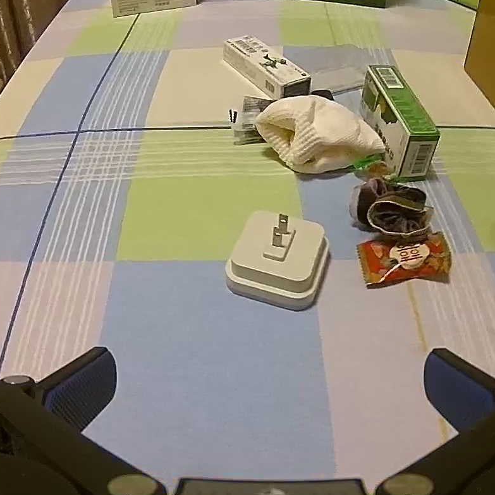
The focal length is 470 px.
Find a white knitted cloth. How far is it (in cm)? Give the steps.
Position in the image: (316, 136)
Endpoints: (281, 99), (348, 165)
Size in pixels = sqrt((348 - 281)^2 + (165 - 99)^2) = 94 px
Real size ≈ 8.2 cm
Depth = focal length * real size / size in pixels = 470 * 8.2 / 94 = 41.0 cm
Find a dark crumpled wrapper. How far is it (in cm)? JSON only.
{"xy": [390, 209], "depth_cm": 33.9}
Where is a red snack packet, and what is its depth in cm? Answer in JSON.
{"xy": [404, 258], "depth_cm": 33.4}
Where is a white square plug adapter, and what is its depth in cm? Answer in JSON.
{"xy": [278, 261], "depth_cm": 31.4}
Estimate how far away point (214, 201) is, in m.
0.392
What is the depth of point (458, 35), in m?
0.636
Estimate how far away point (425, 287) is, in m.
0.335
